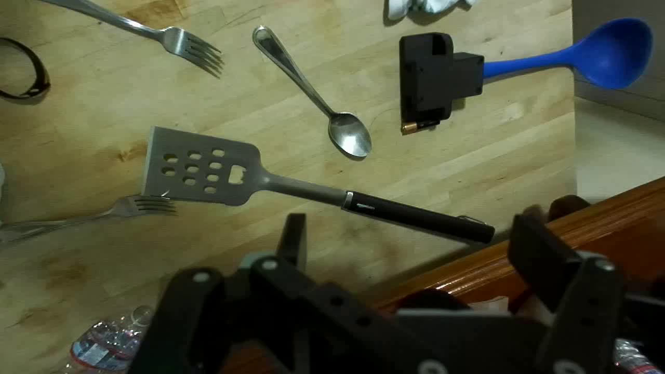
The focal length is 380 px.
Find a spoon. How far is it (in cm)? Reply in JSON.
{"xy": [350, 134], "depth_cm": 46.8}
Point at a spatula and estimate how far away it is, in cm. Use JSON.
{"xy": [415, 214], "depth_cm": 54.2}
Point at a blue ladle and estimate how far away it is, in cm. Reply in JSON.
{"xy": [613, 54], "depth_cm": 46.5}
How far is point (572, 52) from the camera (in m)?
0.478
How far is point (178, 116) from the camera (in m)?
0.440
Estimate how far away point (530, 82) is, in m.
0.506
